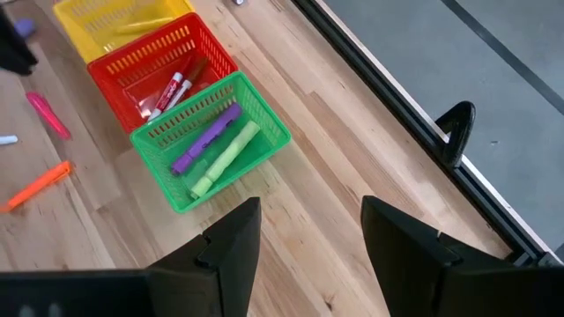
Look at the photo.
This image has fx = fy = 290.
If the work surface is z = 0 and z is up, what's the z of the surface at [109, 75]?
3.5 cm.
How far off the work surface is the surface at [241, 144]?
1.7 cm.
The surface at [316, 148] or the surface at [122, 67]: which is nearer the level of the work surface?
The surface at [316, 148].
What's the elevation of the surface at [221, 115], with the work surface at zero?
1.7 cm.
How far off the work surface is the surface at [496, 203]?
1.7 cm.
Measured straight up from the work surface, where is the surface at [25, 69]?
10.5 cm.
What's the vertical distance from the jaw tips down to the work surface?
25.4 cm.
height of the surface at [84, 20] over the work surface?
2.7 cm.
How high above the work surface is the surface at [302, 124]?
0.0 cm.
